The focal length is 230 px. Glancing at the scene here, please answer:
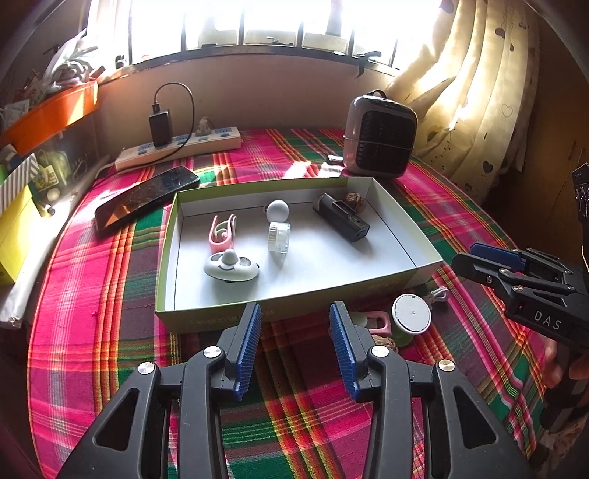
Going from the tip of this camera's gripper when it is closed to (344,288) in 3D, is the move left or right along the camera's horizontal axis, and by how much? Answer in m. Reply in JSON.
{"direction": "right", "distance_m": 0.035}

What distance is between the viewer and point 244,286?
186 millimetres

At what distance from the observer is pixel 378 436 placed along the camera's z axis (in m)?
0.041

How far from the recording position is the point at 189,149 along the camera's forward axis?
35.3 cm

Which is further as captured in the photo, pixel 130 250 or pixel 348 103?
pixel 348 103

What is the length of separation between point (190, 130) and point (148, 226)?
36.2cm

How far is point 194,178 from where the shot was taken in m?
0.283

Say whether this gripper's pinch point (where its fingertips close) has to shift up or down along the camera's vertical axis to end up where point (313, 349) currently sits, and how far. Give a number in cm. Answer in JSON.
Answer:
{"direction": "down", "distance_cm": 3.8}

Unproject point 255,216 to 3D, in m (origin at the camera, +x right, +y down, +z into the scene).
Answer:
(-0.043, -0.037, 0.248)

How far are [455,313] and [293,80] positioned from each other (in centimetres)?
56.7

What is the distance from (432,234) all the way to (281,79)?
0.476 m

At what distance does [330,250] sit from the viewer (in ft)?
0.735

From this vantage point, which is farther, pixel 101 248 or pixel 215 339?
pixel 101 248

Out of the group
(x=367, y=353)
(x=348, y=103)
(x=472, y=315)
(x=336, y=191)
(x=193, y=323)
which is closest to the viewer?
(x=367, y=353)

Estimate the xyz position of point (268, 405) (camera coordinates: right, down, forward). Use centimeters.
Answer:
(-1.7, 10.3, 12.5)

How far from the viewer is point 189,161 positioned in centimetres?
34.8

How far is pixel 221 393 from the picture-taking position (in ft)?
0.208

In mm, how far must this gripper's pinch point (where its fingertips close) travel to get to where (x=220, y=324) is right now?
58

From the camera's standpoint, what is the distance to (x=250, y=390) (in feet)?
0.428

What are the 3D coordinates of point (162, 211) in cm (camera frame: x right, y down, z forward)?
(-16.6, -4.9, 24.7)

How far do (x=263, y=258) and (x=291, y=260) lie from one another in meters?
0.026

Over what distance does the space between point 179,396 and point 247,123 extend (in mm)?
572

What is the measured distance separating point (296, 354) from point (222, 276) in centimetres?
8.1

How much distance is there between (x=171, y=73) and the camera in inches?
13.59

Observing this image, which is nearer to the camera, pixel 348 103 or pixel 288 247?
pixel 288 247

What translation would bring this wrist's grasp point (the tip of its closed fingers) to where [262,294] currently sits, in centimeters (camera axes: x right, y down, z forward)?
(-2.6, 0.1, 5.2)

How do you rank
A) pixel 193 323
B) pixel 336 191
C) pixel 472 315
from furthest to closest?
pixel 336 191, pixel 472 315, pixel 193 323
